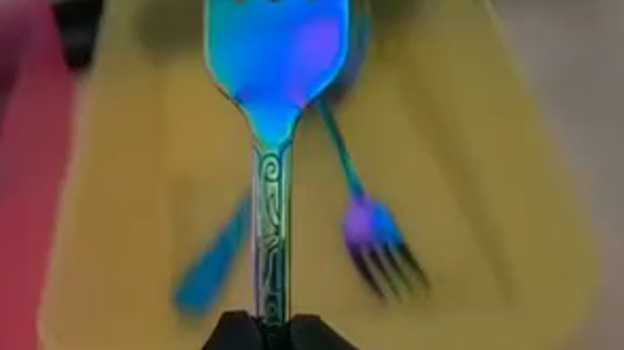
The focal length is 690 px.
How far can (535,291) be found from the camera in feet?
0.908

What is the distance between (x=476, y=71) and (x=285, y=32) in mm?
253

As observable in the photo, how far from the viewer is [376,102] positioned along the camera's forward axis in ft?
1.242

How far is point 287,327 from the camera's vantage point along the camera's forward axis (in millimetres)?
98

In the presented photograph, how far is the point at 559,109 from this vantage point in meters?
0.361

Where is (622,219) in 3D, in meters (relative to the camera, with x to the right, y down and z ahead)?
(0.130, 0.020, 0.309)

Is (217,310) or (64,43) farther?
(64,43)

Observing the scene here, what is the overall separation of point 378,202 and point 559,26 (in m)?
0.163

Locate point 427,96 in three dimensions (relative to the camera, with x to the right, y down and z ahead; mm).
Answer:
(59, -40, 377)

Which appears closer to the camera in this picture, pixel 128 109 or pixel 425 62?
pixel 128 109

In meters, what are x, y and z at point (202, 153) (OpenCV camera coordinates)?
(-0.060, -0.011, 0.373)

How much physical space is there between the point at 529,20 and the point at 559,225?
190 millimetres

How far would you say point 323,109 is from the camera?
0.380 meters

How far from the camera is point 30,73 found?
1.137 feet

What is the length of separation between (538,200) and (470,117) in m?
0.083

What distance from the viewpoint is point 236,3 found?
110 millimetres

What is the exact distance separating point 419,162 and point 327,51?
0.239 meters

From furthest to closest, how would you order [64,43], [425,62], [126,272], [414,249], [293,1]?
[64,43] → [425,62] → [414,249] → [126,272] → [293,1]

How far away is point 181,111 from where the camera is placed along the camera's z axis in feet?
1.310

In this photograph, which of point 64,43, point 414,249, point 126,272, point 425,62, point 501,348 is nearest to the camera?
point 501,348

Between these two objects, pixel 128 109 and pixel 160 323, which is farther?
pixel 128 109

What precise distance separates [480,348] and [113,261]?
5.75 inches

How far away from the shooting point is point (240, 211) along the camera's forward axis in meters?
0.339
